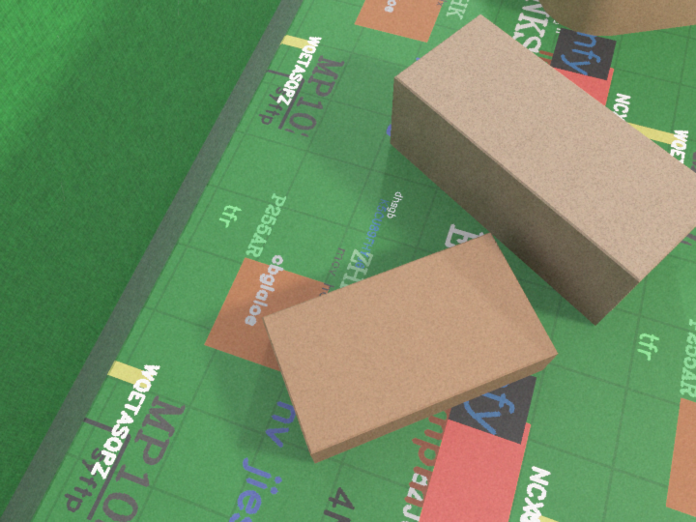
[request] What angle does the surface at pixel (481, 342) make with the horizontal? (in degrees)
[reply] around 0 degrees
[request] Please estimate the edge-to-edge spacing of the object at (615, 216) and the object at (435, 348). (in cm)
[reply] around 1.4 cm
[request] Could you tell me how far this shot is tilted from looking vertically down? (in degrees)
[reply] around 25 degrees
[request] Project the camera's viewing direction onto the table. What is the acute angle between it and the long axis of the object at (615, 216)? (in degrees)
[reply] around 39 degrees
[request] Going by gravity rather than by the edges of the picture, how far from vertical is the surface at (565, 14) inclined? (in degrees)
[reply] around 0 degrees
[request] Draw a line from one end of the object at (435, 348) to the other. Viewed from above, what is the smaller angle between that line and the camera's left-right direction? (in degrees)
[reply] around 22 degrees
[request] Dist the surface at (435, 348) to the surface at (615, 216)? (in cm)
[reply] around 9.9 cm
